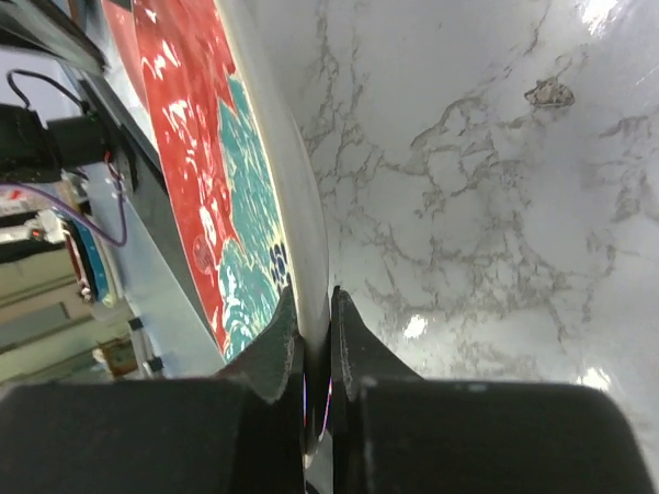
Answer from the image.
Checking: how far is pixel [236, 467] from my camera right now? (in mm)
about 38mm
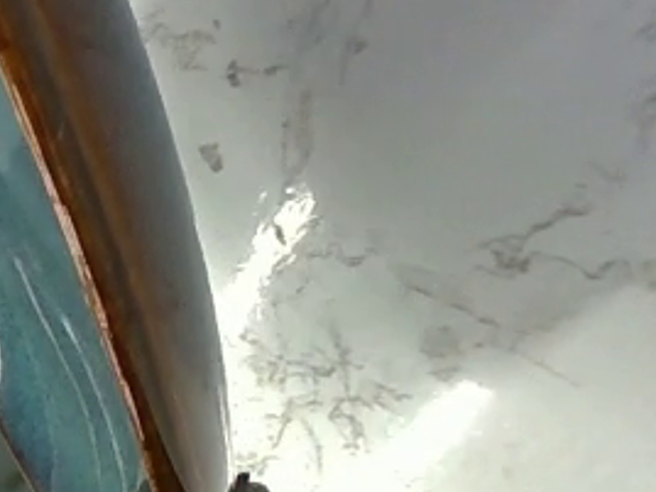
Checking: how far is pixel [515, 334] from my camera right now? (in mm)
about 205mm
